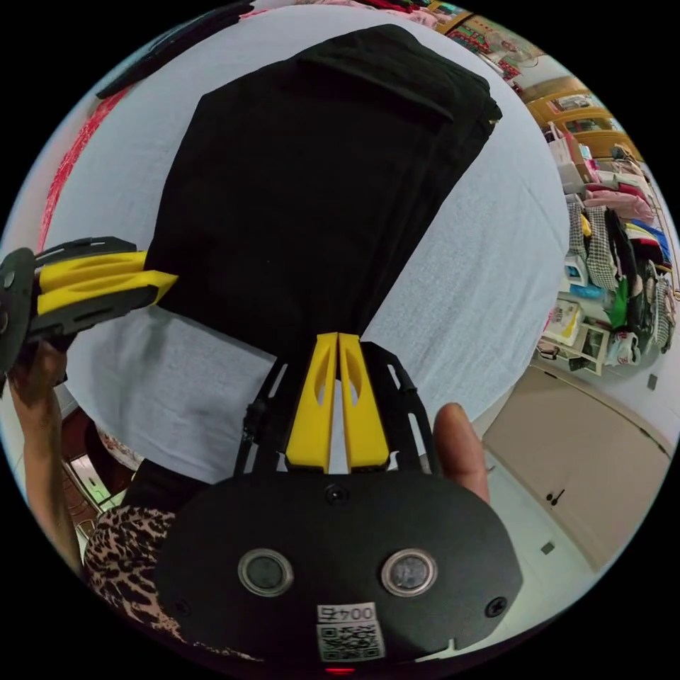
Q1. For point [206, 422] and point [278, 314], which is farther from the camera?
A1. point [206, 422]

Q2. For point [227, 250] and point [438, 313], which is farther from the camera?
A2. point [438, 313]

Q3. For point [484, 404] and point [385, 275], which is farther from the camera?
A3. point [484, 404]

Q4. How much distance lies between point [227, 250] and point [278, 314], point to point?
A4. 3.3 in

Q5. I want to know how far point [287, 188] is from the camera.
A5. 6.0 in

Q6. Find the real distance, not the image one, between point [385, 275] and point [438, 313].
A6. 3.7 in

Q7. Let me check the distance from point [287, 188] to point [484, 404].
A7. 17.7 in

